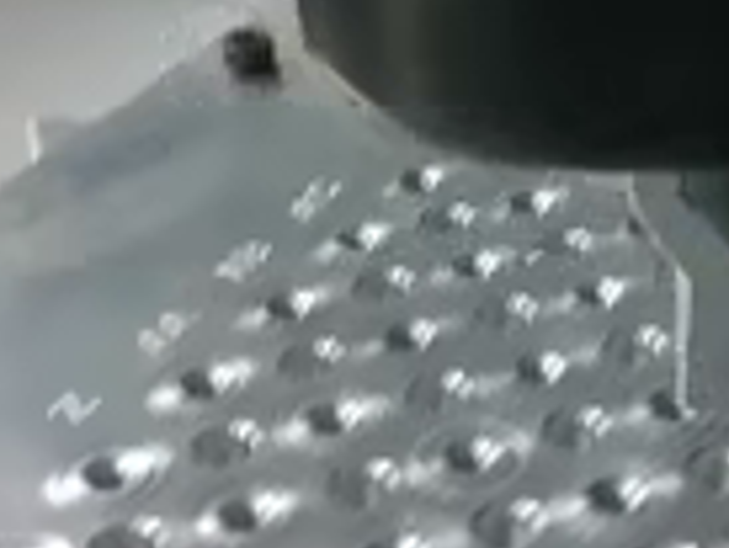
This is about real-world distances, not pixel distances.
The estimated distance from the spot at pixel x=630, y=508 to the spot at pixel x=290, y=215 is 88 mm.
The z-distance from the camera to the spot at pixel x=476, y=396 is 217 mm.
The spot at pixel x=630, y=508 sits 196 mm from the camera.
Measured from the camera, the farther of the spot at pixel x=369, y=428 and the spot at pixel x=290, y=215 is the spot at pixel x=290, y=215.
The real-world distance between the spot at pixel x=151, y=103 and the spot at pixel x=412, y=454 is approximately 114 mm.
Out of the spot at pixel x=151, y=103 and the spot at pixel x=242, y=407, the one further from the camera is the spot at pixel x=151, y=103.
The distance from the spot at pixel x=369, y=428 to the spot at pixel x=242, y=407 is 18 mm.
